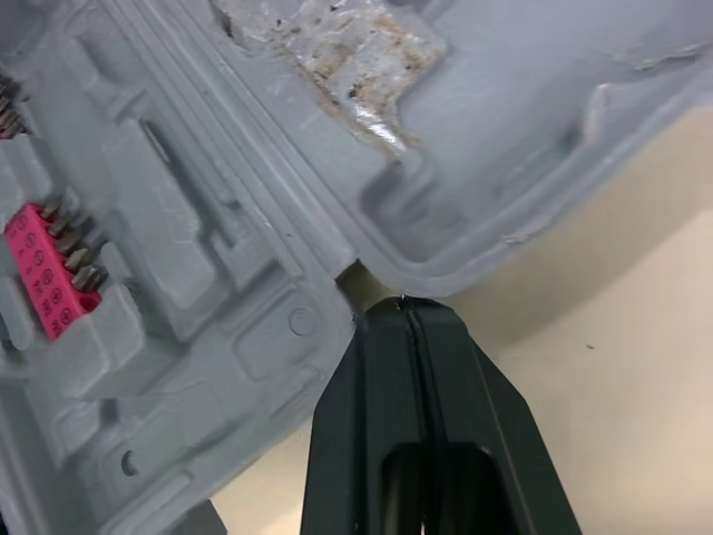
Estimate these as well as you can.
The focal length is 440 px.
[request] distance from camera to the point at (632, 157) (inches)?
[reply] roughly 3.3 in
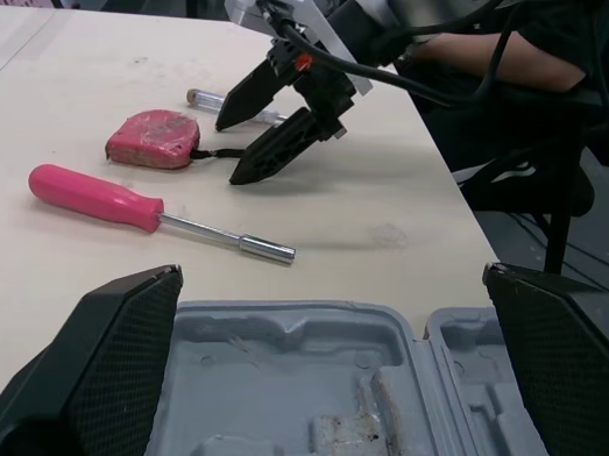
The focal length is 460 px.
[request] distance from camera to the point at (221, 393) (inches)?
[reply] roughly 7.7 in
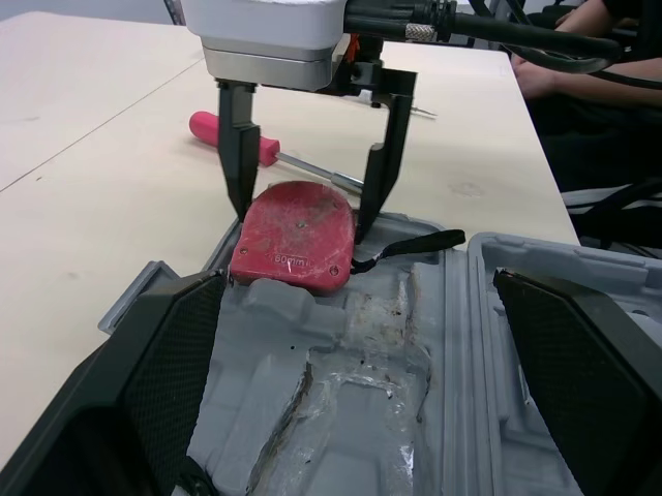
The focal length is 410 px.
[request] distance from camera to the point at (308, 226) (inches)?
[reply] roughly 8.4 in
